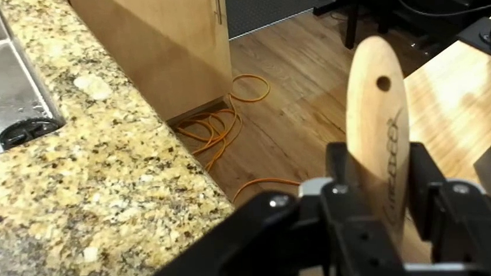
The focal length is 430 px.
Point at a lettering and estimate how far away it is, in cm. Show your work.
Pixel: (395, 147)
Edges: (390, 224), (393, 117)
Size in pixels = √((393 - 390)² + (224 - 117)²) = 107 px
Real size ≈ 3.8 cm
Distance from the camera = focal length × real size / size in pixels = 430 × 3.8 / 107 = 15.3 cm
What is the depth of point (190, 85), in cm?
159.1
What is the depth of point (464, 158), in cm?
44.3
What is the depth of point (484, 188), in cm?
41.5
